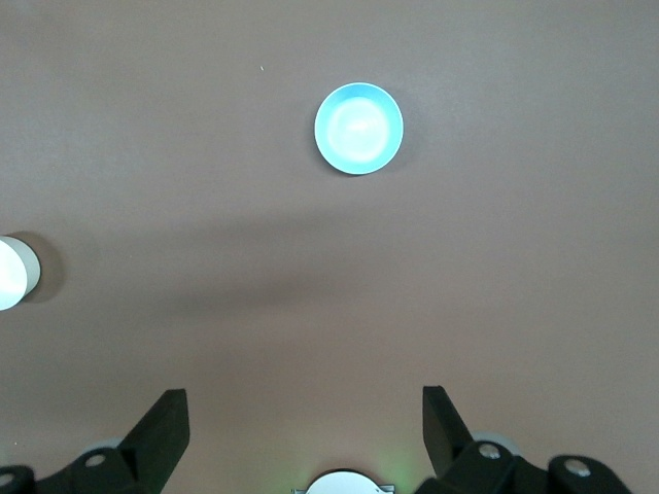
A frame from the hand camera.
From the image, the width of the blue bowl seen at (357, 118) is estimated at 12 cm.
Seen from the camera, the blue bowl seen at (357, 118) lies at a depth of 57 cm.
